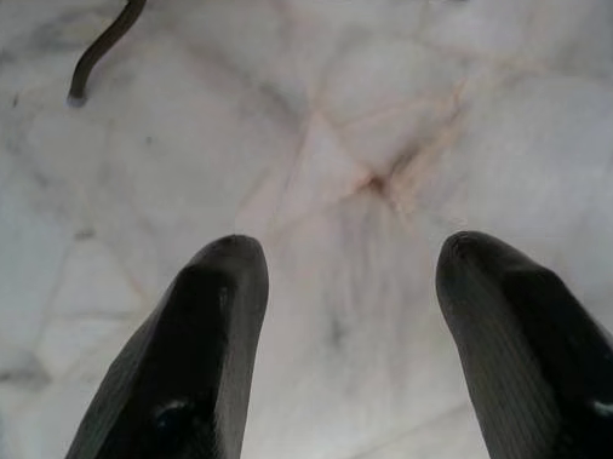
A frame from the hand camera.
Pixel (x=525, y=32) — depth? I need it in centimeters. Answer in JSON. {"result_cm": 70.4}
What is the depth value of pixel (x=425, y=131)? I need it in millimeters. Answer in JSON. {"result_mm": 704}
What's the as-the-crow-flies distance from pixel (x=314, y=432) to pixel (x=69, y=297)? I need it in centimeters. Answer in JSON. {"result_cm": 45.6}
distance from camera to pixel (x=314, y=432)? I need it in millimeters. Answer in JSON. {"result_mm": 688}
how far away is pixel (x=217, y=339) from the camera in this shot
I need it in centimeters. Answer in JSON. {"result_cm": 6.3}
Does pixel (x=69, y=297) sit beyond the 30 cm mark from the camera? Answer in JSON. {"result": true}
